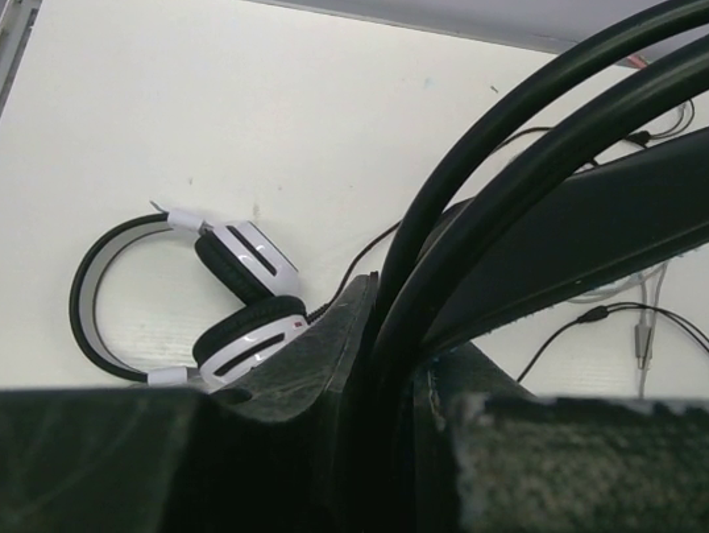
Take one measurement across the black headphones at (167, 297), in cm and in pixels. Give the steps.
True span ~ 20.6 cm
Edges: (70, 296), (300, 300)
Span in the image = sqrt((300 - 70)**2 + (300 - 296)**2) = 230 px
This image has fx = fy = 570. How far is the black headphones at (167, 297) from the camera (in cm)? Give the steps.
Distance = focal length * true span / span in the image = 570 * 20.6 / 230 = 51.1 cm
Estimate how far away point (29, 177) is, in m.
0.559
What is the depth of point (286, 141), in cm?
63.1
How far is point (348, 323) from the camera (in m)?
0.109
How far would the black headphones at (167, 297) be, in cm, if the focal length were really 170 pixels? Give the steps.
Distance = focal length * true span / span in the image = 170 * 20.6 / 230 = 15.2 cm
